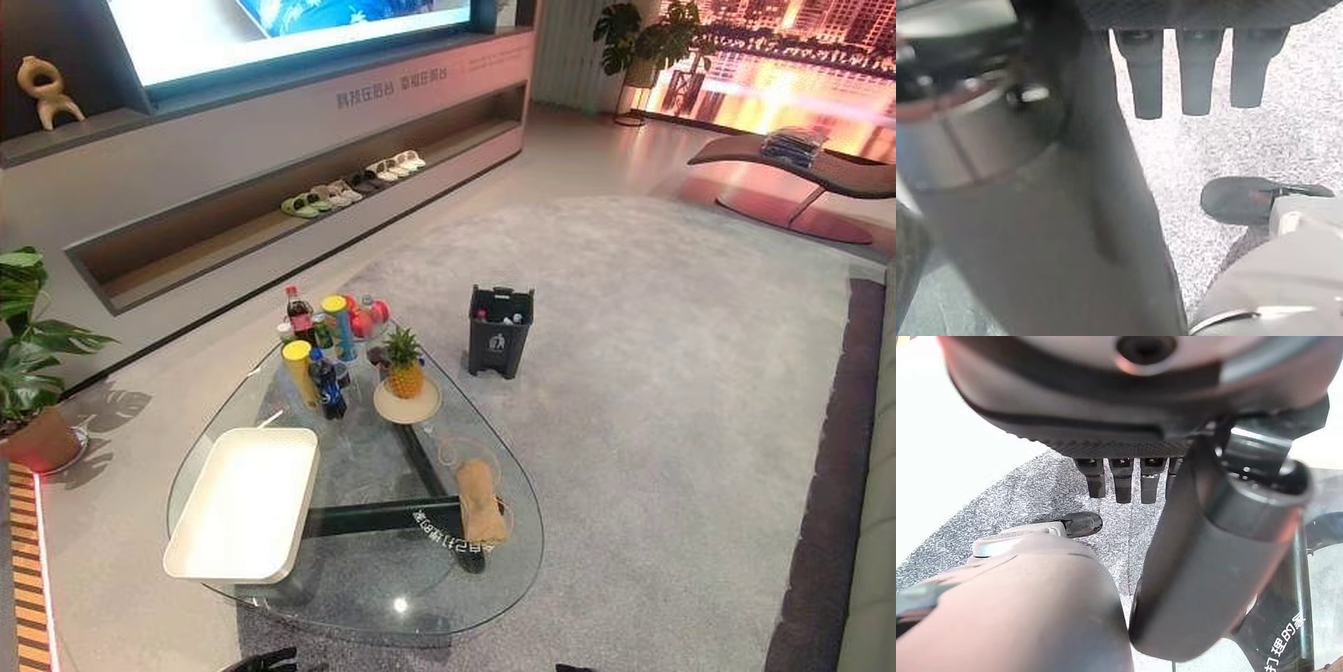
Prompt: Please estimate how far the spot at pixel (965, 228) lies from the spot at pixel (1182, 195). In inches, please. A rough figure will do.
Response: 21 inches

Prompt: Along the optical axis, what's the offset from the spot at pixel (1331, 321) to the spot at pixel (1182, 195) (inches)? A rough figure will do.
Response: 19 inches

Prompt: At what distance from the camera does the spot at pixel (1287, 135) appear (inches)? A rough figure will do.
Response: 21 inches

Prompt: The spot at pixel (1171, 330) is how far from the camera (inches)? A rough figure will do.
Response: 4 inches

Prompt: Roughly how far is the spot at pixel (1331, 321) from the spot at pixel (1040, 230) in the actual scene (inches)? A rough figure will do.
Response: 3 inches

Prompt: Find the distance between the spot at pixel (1171, 330) and the spot at pixel (1287, 135). In inches, please. A rough figure will do.
Response: 19 inches

